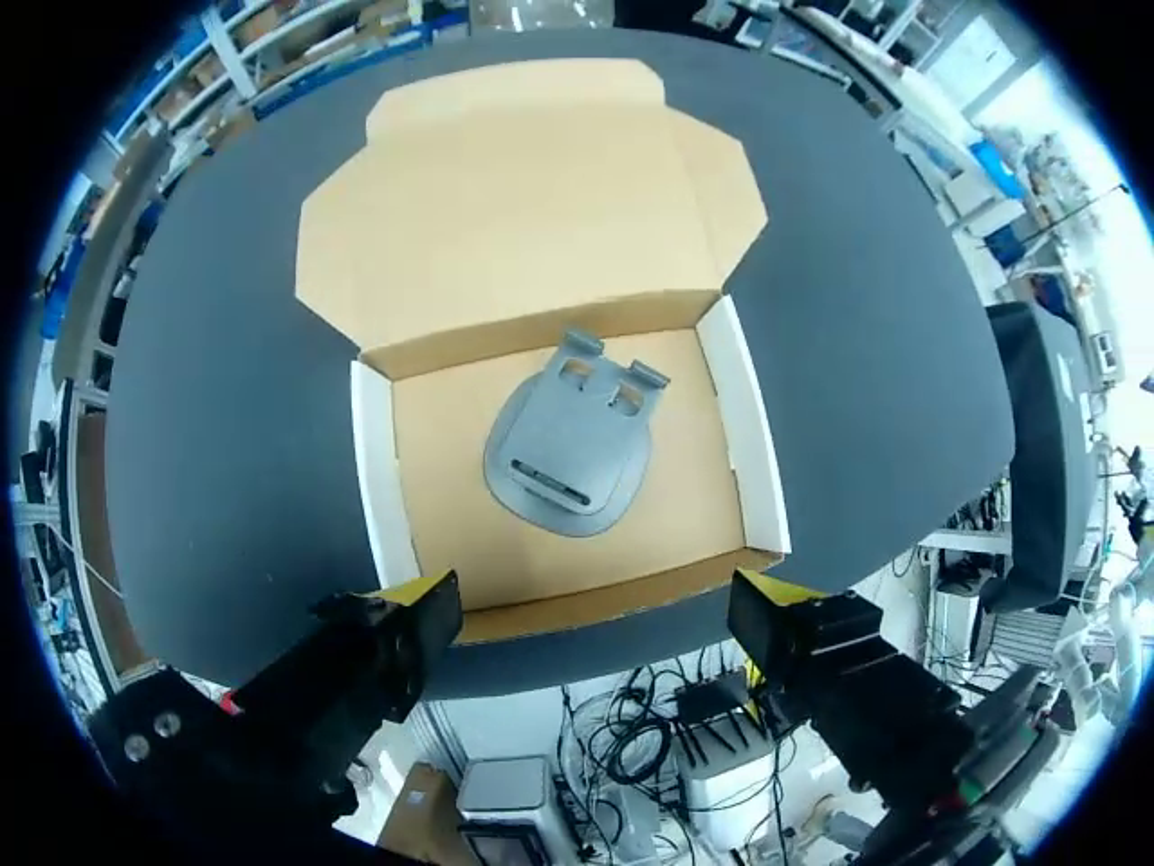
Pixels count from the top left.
What's the grasp width for the phone stand?
1. 5.0 centimeters
2. 8.7 centimeters
3. 2.9 centimeters

2

Depth reading at the plain brown cardboard box?
1. 17.3 centimeters
2. 10.9 centimeters

1

What's the camera's distance to the phone stand?
1. 9.3 centimeters
2. 19.5 centimeters

2

How distant is the plain brown cardboard box at (525,197) from the phone stand at (567,451)?
1. 8.4 centimeters
2. 5.0 centimeters
3. 14.2 centimeters

3

